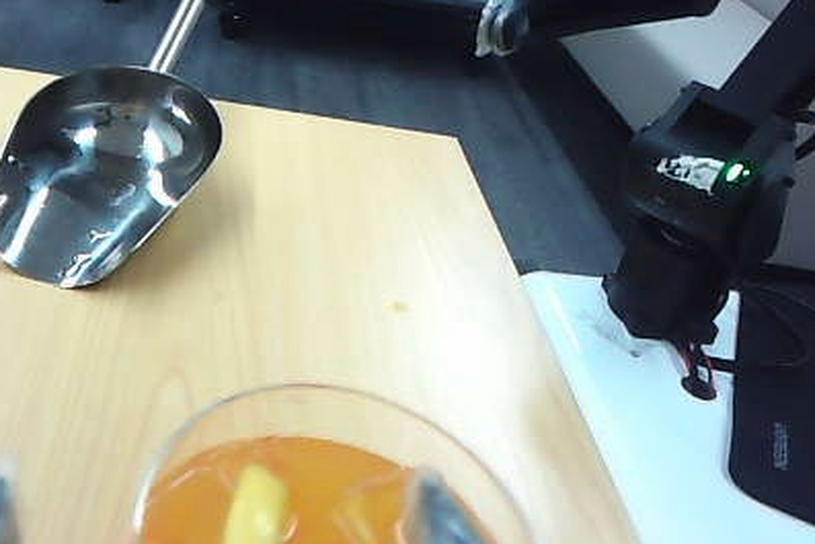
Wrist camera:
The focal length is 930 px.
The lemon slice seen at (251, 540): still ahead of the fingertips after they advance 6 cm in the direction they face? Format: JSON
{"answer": false}

